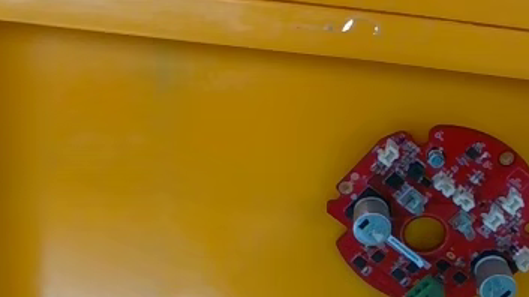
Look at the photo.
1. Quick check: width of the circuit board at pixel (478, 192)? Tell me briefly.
It's about 8.6 cm across.
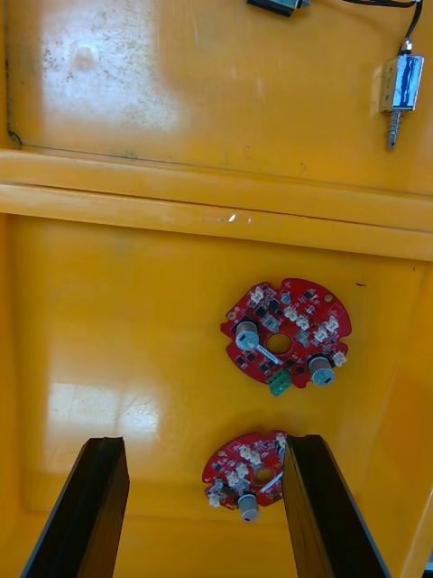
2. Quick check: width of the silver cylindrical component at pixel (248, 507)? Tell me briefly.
It's about 1.5 cm across.
